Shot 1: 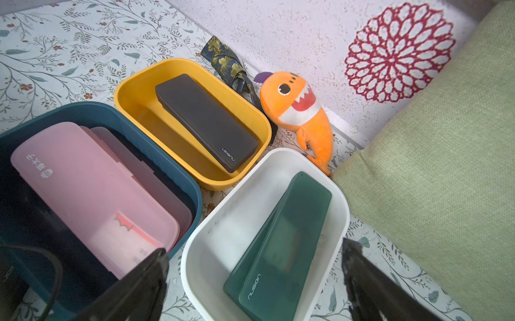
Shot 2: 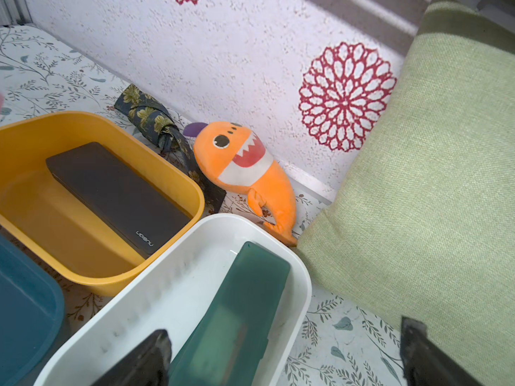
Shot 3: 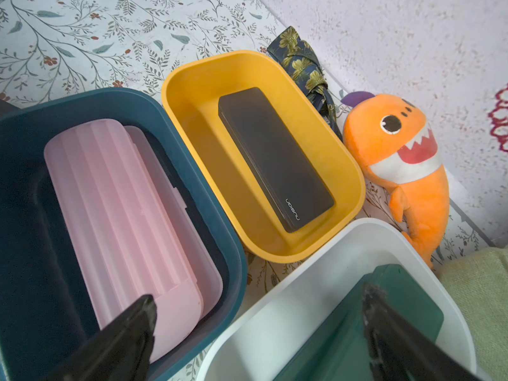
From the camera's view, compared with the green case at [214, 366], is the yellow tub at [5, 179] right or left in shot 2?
left

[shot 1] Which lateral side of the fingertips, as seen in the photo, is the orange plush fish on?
right

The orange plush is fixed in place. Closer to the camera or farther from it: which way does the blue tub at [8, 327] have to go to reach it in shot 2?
farther

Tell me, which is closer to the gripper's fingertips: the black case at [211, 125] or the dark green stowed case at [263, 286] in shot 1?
dark green stowed case

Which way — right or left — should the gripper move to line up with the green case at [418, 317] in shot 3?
right

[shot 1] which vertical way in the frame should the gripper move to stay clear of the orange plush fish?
down

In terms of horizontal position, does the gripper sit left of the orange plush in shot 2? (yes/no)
No.

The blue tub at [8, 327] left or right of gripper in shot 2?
left

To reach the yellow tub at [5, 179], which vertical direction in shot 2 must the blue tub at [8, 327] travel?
up

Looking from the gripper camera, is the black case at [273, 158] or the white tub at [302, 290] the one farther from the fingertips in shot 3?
black case

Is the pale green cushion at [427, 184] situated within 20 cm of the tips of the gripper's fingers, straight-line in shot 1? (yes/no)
No.

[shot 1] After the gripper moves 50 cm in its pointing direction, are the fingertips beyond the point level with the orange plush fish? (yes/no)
Yes.

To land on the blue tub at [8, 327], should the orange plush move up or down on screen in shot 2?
down

